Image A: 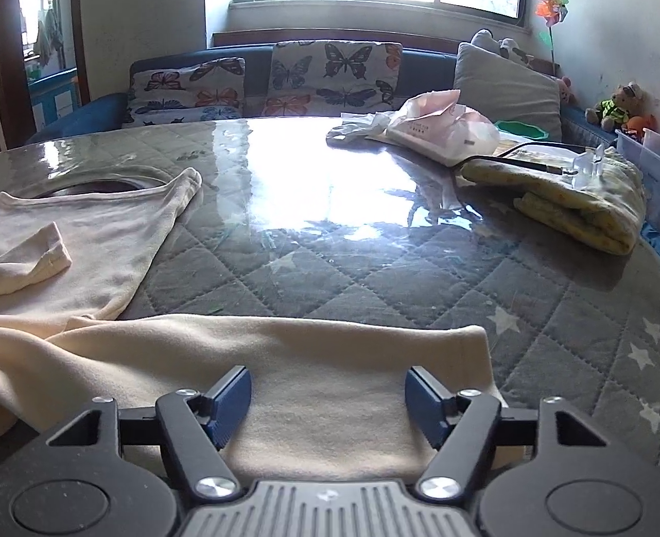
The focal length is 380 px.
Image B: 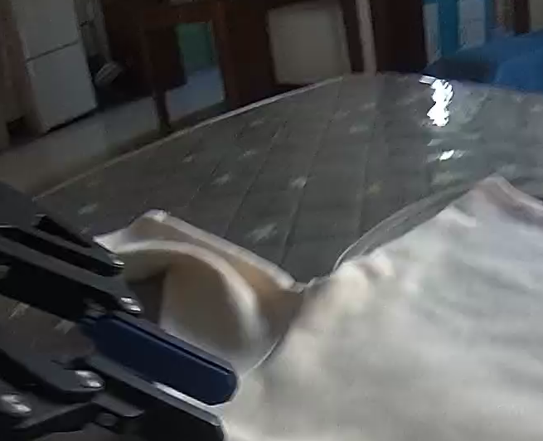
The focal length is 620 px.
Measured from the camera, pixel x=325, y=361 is 313 mm away.
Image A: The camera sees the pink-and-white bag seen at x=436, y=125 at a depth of 397 mm.
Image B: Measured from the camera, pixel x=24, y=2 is 4273 mm away.
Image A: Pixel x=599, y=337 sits 197 mm from the camera.
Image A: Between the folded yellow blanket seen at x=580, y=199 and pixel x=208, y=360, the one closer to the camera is pixel x=208, y=360.
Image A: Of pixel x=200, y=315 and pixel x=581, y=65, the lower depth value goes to pixel x=200, y=315.
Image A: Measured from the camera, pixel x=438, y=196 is 343 mm away.
